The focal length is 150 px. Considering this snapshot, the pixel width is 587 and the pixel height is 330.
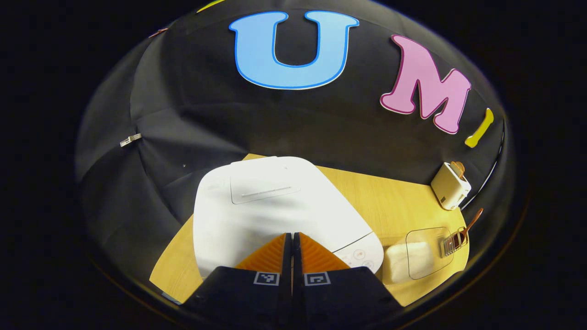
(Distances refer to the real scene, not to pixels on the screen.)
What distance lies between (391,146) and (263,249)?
0.512m

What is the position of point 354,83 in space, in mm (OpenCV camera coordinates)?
(157, -245, 288)

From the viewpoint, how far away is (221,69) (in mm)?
302

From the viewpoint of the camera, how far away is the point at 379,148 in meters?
0.439

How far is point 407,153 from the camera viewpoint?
0.415m

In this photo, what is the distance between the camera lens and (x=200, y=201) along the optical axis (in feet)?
0.660

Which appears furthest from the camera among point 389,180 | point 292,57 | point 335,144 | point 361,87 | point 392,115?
point 389,180

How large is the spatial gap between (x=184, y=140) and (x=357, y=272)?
2.377 feet

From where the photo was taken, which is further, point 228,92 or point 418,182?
point 418,182

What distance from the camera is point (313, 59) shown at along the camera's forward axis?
25.9 centimetres

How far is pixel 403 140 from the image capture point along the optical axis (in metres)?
0.384

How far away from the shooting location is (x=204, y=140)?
554 millimetres

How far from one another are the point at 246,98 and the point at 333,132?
29.6 cm

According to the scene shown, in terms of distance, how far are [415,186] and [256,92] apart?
788mm

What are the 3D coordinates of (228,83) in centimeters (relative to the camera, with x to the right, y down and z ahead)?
(-19.3, -29.2, 34.1)

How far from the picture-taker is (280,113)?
1.354ft

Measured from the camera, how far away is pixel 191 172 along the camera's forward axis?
2.049 ft

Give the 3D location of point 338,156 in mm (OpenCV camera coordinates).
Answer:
(168, -53, 519)

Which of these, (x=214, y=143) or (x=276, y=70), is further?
(x=214, y=143)

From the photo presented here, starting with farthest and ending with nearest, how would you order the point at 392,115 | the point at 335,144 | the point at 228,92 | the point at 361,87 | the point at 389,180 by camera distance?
the point at 389,180
the point at 335,144
the point at 228,92
the point at 392,115
the point at 361,87

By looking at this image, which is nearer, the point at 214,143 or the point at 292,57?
the point at 292,57

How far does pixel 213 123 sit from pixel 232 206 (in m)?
0.439

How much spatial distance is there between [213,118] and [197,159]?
0.873 feet
